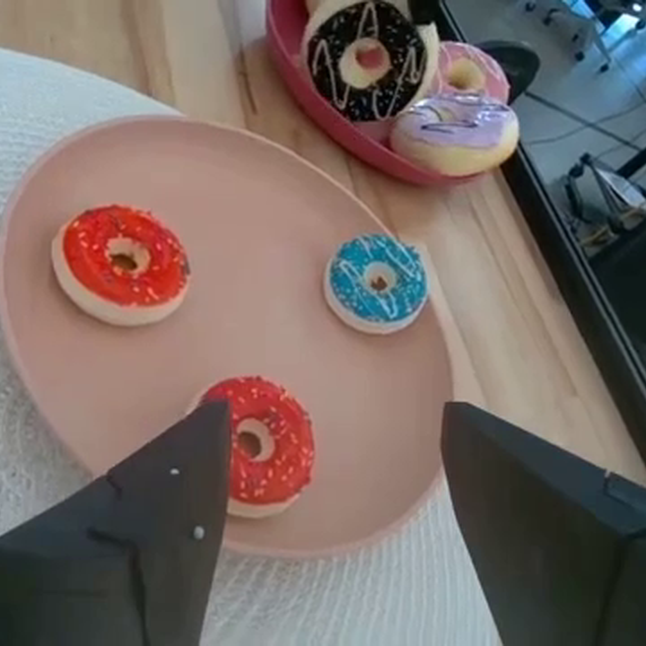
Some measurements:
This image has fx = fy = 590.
[request] The gripper needs to line up with the salmon plate located at 45,216; what side-to-side move does that take? A rough figure will do.
[reply] left: 98mm
[request] How far off is the salmon plate located at 45,216 from whoever took this picture? A rough figure will do.
[reply] ~207mm
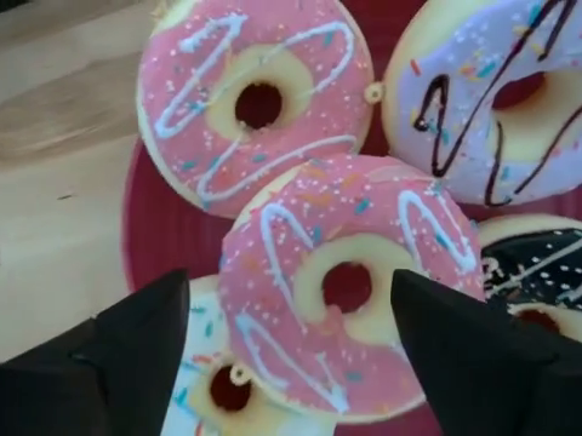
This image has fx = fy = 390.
[request] The gripper needs to line up with the crimson plate located at 158,218; what side-to-side move does that take? A rough figure will do.
[reply] left: 51mm
[request] How far off is the crimson plate located at 158,218 from whoever took this picture? A rough figure will do.
[reply] ~159mm
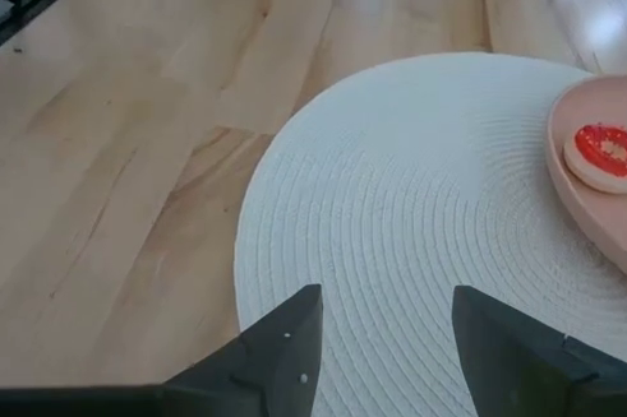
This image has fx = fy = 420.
[request] The gripper needs to line up with the white disc located at 409,191; what side-to-side move does that take? A rough figure will do.
[reply] right: 19mm
[request] How far off is the white disc located at 409,191 from whoever took this picture? A rough figure will do.
[reply] ~228mm
